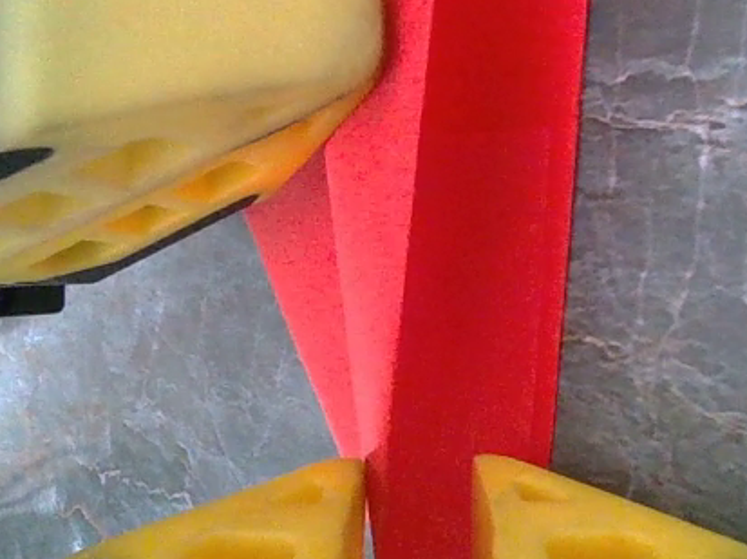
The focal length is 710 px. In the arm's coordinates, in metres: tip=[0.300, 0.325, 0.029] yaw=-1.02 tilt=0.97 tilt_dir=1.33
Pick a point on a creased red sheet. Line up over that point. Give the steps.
Creased red sheet: at (415, 248)
Going straight down, the gripper lands at: (422, 491)
Offset right in the image: about 0.005 m
Offset up in the image: about 0.032 m
Image right, in the arm's axes = (cos(yaw), sin(yaw)) = (cos(-1.02), sin(-1.02)) = (0.523, -0.852)
Image up, in the arm's axes = (-sin(yaw), cos(yaw)) = (0.852, 0.523)
Move = offset right * image right + offset up * image up = 0.005 * (0.523, -0.852) + 0.032 * (0.852, 0.523) = (0.030, 0.012) m
Target = tip + move = (0.300, 0.325) + (0.030, 0.012) = (0.330, 0.337) m
Length of the move = sqrt(0.030^2 + 0.012^2) = 0.032 m
Lined up already (within 0.02 m)? 0.032 >= 0.02, so no
